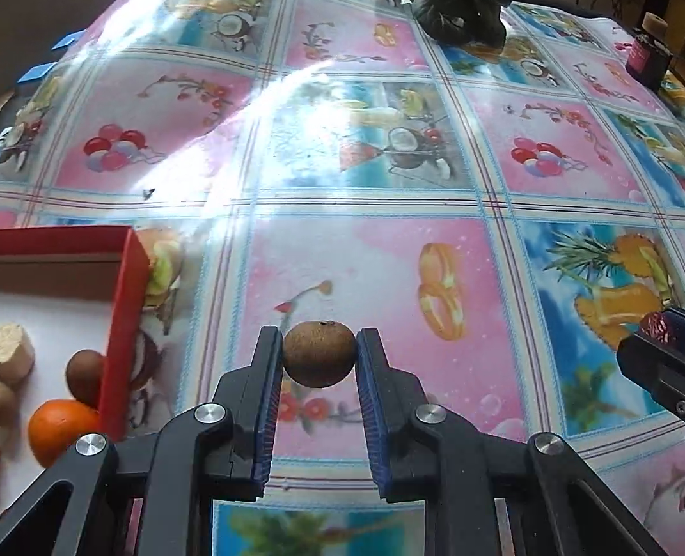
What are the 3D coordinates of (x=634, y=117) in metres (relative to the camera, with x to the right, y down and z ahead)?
(0.303, -0.155, 0.296)

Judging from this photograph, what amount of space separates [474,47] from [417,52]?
0.07m

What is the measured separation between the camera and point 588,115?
0.28 meters

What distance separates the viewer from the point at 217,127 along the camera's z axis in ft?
0.84

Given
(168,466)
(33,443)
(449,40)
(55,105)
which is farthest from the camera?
(449,40)

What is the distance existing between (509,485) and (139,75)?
0.33 metres

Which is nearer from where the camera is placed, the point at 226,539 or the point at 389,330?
the point at 226,539

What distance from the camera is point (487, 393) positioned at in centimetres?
16.2

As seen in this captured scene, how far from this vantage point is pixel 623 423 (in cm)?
15.0

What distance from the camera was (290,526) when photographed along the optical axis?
13.1 centimetres

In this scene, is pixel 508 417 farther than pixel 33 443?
Yes

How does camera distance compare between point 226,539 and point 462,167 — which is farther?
point 462,167

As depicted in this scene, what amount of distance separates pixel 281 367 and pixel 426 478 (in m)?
0.05

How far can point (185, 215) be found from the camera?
0.21m

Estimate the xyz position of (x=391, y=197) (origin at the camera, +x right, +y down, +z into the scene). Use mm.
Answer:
(28, -45, 220)

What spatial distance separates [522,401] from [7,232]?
0.28m

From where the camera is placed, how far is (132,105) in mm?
240

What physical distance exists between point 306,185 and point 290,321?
0.09m

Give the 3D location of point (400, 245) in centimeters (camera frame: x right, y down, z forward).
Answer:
(3.0, -1.7, 20.3)

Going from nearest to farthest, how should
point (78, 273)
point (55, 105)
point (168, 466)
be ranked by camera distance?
point (168, 466) < point (78, 273) < point (55, 105)

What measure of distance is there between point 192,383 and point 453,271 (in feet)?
0.45

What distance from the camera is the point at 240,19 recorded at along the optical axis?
29.2 cm

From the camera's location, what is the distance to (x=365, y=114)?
262 millimetres
